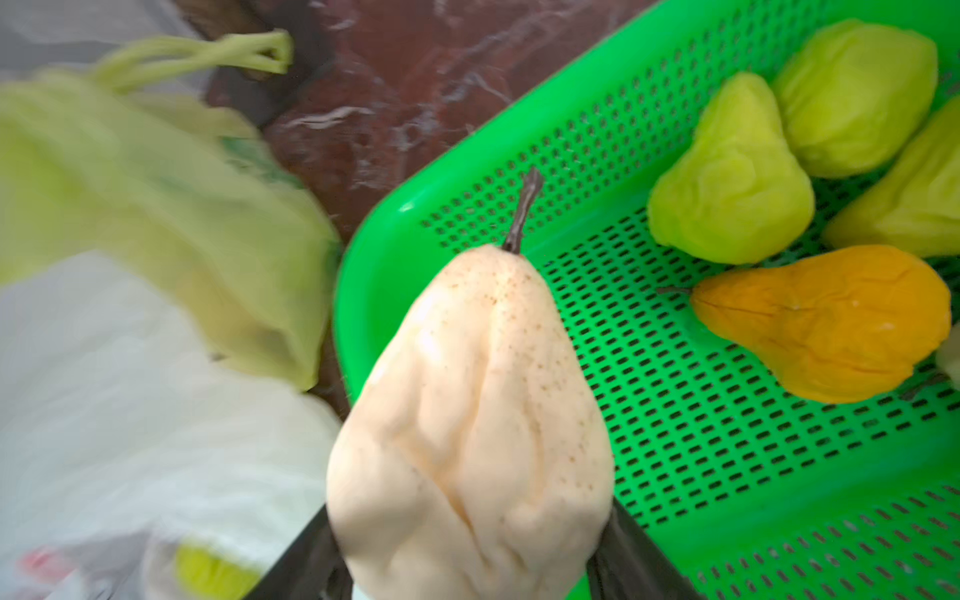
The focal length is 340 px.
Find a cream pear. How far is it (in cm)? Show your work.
Pixel: (468, 414)
Opposite edges: (337, 438), (583, 375)
Size in pixels = sqrt((583 - 337)^2 + (438 - 375)^2) = 254 px
Actual size ≈ 5.7 cm
Depth = focal length * actual size / size in pixels = 340 * 5.7 / 254 = 7.6 cm
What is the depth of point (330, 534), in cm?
7.3
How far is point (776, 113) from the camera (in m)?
0.166
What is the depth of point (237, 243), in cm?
21.7
